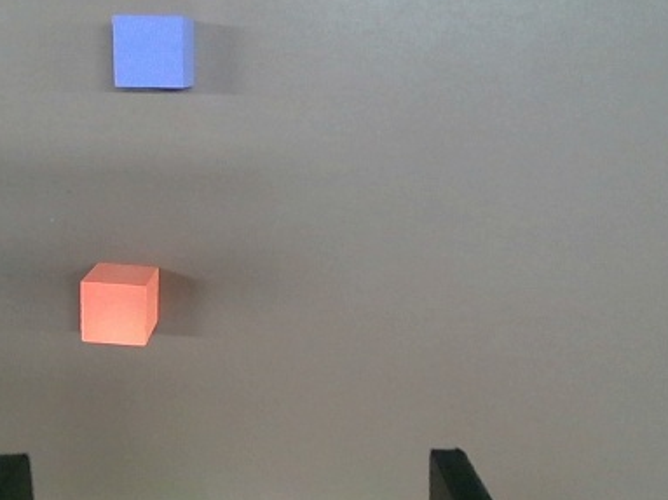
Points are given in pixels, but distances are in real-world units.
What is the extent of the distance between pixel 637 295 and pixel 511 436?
0.192 meters

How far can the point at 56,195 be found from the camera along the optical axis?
0.643 metres

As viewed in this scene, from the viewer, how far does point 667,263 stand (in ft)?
2.243

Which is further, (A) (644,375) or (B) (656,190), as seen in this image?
(A) (644,375)

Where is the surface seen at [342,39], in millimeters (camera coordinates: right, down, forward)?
(7, -193, 612)

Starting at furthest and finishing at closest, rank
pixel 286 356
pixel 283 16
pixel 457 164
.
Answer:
pixel 286 356 → pixel 457 164 → pixel 283 16

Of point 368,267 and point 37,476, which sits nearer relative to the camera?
point 368,267

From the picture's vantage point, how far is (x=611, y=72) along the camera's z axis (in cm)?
62.9

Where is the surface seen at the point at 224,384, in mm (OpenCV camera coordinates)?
(-116, 140, 706)

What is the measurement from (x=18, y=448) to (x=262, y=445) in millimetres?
269

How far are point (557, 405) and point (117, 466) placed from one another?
0.471 metres

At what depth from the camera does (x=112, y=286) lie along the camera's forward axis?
613 millimetres

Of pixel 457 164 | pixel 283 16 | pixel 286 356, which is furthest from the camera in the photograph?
pixel 286 356

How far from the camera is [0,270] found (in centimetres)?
66.3

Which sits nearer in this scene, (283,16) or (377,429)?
(283,16)

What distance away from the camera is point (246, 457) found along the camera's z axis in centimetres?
73.0

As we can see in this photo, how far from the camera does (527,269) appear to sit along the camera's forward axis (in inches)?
26.78

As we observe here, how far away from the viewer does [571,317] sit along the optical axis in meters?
0.697

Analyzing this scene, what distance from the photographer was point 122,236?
657 millimetres

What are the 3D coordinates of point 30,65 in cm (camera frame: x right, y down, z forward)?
(-28.6, -17.5, 60.6)

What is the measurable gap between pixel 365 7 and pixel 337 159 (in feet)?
0.462

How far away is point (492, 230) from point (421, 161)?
0.099m

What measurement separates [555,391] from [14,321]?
1.846ft
